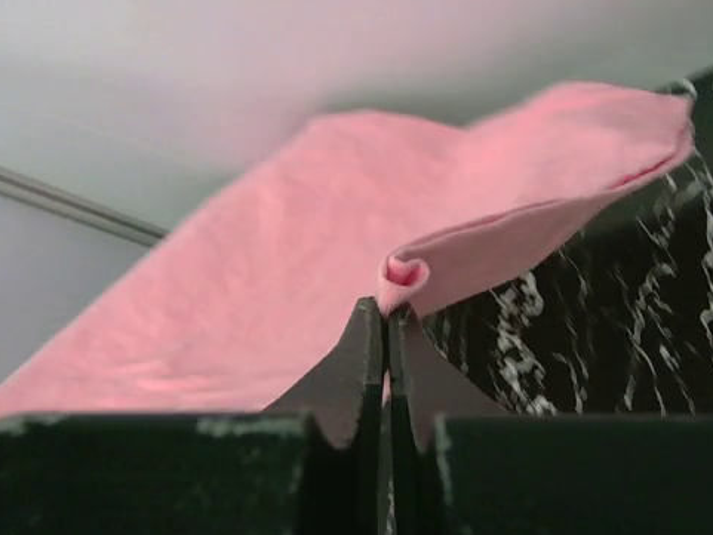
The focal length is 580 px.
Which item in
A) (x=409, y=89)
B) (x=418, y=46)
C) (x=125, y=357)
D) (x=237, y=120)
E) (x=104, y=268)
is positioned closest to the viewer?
(x=125, y=357)

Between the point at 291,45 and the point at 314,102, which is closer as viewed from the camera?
the point at 291,45

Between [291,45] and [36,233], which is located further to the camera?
[36,233]

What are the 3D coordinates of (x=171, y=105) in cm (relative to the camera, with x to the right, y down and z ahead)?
(-21.1, -18.5, 66.8)

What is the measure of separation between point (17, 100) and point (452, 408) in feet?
2.44

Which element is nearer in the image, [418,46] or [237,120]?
[418,46]

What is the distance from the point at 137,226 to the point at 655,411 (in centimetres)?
77.6

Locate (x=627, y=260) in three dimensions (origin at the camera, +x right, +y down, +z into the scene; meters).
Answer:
(0.274, -0.007, 0.569)

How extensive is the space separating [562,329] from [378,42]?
0.35 metres

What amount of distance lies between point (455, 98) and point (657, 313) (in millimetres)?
307

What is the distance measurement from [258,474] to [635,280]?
59.4 centimetres

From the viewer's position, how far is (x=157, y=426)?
3.6 cm

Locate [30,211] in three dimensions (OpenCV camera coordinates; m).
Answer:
(-0.466, -0.082, 0.853)

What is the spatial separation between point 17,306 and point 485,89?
67.8 centimetres

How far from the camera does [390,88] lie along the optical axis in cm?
62.5

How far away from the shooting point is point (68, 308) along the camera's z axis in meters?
0.86

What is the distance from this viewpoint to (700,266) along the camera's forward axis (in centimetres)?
51.5

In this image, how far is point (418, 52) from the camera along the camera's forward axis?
1.877ft

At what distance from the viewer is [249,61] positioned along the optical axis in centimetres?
59.6

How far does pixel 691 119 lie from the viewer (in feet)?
1.84

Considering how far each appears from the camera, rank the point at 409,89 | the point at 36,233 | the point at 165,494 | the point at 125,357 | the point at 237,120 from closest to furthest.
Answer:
the point at 165,494 < the point at 125,357 < the point at 409,89 < the point at 237,120 < the point at 36,233

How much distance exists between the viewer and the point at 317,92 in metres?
0.64

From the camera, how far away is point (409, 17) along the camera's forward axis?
0.53 metres
